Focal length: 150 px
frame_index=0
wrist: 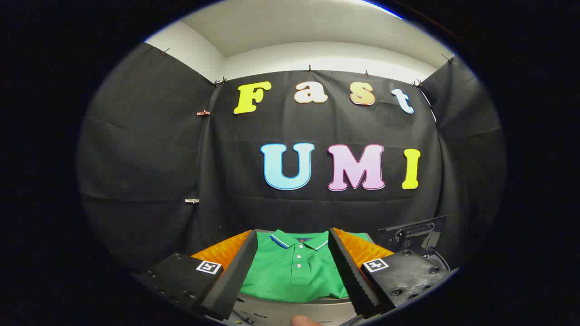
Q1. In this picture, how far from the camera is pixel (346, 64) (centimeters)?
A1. 92.9

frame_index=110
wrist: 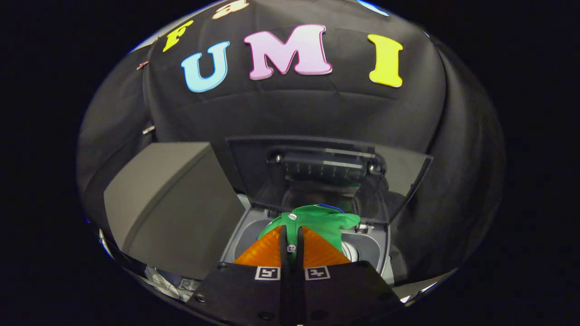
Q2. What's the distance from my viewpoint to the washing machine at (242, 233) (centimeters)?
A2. 34.3

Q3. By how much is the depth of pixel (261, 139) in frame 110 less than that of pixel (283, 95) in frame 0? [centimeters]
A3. 72.3

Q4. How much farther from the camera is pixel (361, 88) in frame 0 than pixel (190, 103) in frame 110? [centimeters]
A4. 25.8

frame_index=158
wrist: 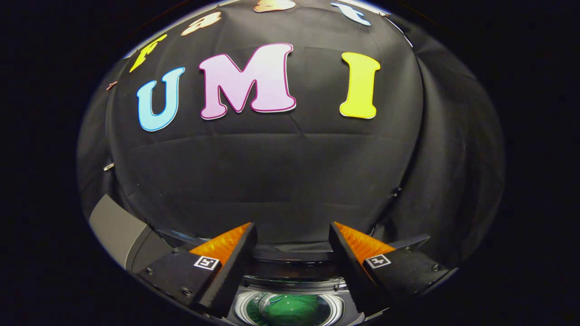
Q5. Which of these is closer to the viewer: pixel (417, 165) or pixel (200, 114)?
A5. pixel (200, 114)

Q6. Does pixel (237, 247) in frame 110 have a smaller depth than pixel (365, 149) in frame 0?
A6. yes

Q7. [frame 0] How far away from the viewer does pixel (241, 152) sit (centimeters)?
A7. 96.1

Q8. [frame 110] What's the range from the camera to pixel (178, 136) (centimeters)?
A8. 84.4

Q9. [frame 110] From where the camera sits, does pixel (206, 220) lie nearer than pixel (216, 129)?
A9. yes

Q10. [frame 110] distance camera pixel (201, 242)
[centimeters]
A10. 24.9

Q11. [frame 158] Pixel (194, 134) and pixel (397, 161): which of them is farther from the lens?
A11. pixel (397, 161)

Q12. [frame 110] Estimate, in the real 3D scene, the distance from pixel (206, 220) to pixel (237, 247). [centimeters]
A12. 11.6

